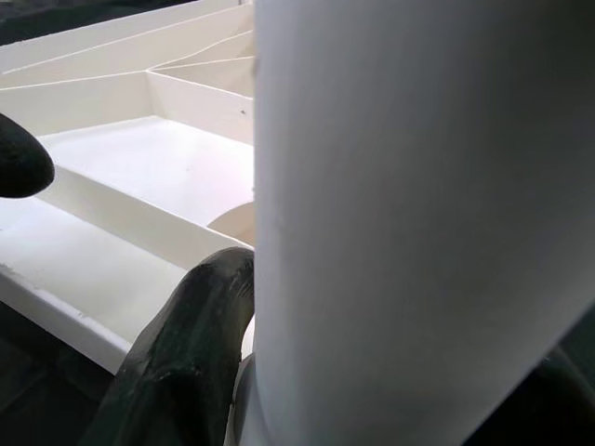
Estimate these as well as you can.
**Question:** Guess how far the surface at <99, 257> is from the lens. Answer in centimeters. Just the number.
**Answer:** 18.2

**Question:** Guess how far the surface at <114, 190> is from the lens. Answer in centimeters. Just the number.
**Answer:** 17.8

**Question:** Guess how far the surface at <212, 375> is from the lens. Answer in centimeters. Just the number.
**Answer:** 6.0

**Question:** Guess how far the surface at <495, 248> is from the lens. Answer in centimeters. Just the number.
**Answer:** 5.0

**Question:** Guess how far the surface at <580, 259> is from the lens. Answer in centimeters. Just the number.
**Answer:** 5.6

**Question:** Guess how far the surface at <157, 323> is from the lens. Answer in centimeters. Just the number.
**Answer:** 6.6

